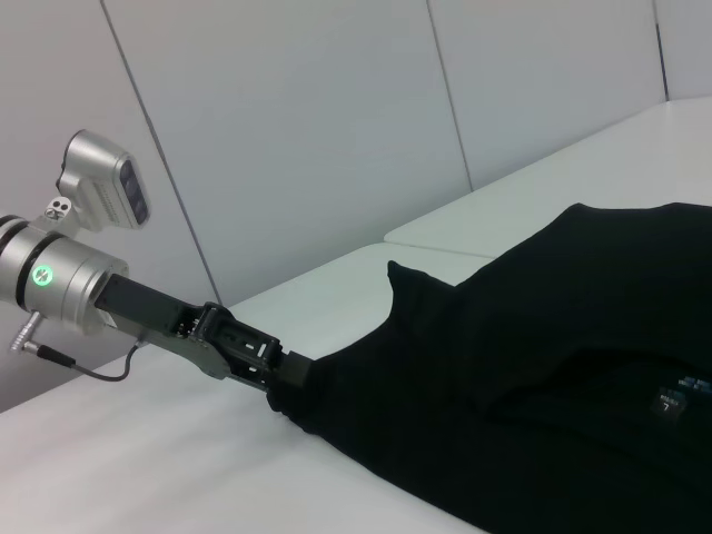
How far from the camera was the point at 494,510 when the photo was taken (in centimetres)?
33.1

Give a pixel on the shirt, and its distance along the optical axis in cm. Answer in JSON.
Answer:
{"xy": [556, 335], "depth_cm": 47.9}

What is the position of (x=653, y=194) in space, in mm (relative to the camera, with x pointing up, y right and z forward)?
(79, 308, 720)

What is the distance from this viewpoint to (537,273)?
1.925 ft

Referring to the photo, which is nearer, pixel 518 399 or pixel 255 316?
pixel 518 399

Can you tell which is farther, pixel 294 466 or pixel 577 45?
pixel 577 45

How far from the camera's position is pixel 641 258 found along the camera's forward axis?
0.55 meters

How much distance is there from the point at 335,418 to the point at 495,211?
460 mm

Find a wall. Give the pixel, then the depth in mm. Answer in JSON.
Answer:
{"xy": [335, 134], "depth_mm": 884}

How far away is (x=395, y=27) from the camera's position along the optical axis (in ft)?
2.91

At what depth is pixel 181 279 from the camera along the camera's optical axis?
0.84 metres

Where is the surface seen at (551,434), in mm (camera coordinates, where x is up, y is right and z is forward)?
(-92, 104, 375)

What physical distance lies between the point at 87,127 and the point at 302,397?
45.4 centimetres

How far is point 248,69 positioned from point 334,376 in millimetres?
464

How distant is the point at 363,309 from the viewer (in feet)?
2.14

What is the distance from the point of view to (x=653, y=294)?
1.630 ft

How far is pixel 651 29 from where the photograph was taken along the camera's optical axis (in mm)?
1068

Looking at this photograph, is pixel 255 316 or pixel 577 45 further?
pixel 577 45

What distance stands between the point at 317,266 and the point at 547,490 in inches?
23.95
